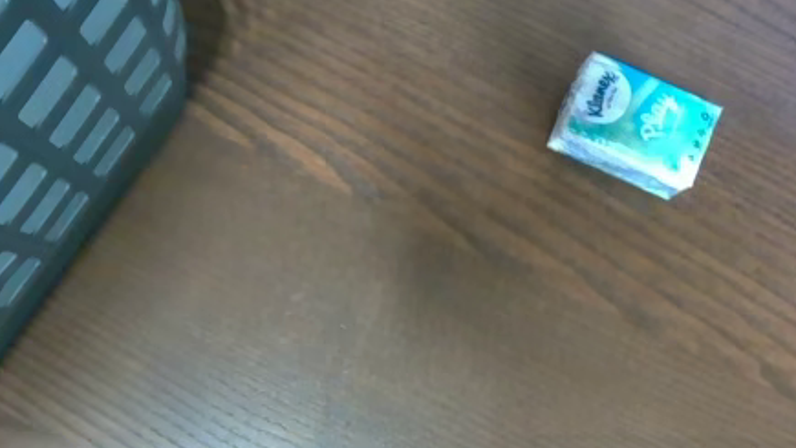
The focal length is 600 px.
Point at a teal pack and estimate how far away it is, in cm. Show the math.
Location: (634, 127)
Edge pixels: (567, 97), (703, 156)
Span in pixels = sqrt((703 - 567)^2 + (156 - 97)^2) = 148 px
Physical span: about 7.6 cm
Distance = focal length * physical span / span in pixels = 600 * 7.6 / 148 = 30.8 cm
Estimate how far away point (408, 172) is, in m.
0.33
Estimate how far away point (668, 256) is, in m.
0.33
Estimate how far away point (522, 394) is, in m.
0.32
